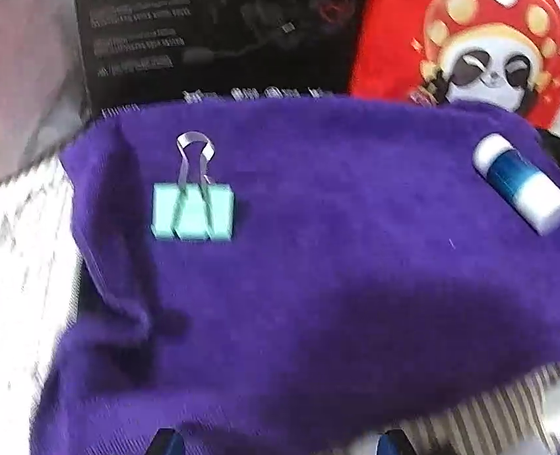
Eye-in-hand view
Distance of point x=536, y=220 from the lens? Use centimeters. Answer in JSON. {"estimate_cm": 24.6}
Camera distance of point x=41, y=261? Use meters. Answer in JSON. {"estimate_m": 0.205}
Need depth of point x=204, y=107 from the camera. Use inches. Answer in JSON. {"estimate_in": 10.3}
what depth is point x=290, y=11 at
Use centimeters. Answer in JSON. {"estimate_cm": 27.3}
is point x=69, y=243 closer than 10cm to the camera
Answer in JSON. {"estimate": false}
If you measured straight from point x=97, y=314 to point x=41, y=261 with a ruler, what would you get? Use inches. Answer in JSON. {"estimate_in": 3.7}
